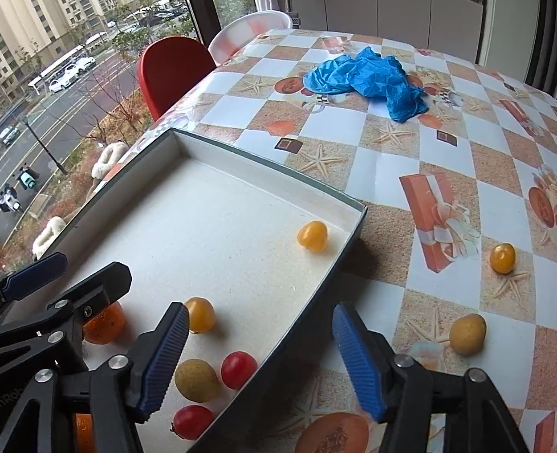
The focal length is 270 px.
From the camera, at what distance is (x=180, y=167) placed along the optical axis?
0.867 feet

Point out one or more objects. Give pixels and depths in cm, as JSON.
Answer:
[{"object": "tan round fruit", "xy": [197, 380], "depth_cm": 13.1}, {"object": "yellow tomato", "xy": [200, 315], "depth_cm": 15.7}]

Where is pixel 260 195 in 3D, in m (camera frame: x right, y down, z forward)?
(-0.015, -0.026, 0.228)

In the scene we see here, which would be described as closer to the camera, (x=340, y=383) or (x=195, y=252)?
(x=340, y=383)

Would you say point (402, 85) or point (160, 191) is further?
point (402, 85)

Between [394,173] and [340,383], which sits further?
[394,173]

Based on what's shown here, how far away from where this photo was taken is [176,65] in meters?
0.769

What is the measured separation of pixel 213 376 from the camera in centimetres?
13.8

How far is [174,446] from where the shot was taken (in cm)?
12.3

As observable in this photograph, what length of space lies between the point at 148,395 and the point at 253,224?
0.161m

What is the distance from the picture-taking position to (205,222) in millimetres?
219

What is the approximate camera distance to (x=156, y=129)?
0.309 metres

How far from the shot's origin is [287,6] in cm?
109.4

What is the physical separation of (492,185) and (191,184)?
0.298m

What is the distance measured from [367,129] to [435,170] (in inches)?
3.32

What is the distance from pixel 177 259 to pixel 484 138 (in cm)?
35.4

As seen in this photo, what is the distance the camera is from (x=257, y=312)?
172 mm

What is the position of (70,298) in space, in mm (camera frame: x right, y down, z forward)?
(-96, 33, 97)
